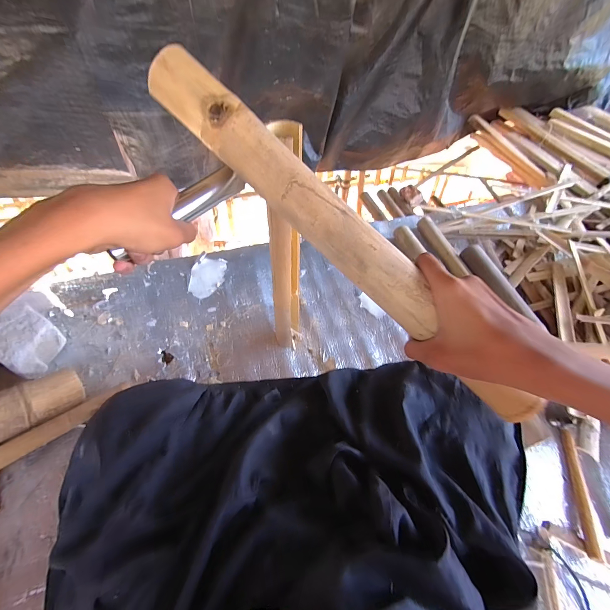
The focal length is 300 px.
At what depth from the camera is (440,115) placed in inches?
48.95

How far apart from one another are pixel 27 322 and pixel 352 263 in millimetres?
786

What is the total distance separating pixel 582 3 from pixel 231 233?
167.7 cm

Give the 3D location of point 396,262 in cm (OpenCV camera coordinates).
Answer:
(9.3, -4.3, 30.3)

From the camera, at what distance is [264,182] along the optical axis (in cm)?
30.6

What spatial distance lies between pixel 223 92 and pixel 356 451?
480 mm

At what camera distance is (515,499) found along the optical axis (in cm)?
44.6

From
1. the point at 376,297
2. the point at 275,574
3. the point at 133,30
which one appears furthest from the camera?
the point at 133,30

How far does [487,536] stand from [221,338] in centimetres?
64.7

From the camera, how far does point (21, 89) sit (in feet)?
2.824

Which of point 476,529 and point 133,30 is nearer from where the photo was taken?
point 476,529

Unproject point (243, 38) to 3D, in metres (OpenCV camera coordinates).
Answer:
(-0.183, -0.790, 0.886)

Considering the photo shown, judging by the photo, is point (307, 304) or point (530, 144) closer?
point (307, 304)

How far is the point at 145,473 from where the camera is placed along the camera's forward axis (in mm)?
448

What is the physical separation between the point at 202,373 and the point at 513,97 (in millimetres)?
1779

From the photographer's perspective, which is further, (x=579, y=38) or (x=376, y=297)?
(x=579, y=38)

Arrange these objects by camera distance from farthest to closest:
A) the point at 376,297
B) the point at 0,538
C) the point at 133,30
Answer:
1. the point at 133,30
2. the point at 0,538
3. the point at 376,297

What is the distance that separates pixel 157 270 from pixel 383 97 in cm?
106.4

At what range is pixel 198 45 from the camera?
826 mm

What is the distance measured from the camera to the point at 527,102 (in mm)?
1405

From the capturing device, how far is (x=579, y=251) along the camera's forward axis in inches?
34.39

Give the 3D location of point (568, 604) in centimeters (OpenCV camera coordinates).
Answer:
(43.3, 49.1, 49.1)

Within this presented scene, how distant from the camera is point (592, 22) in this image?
3.601 ft
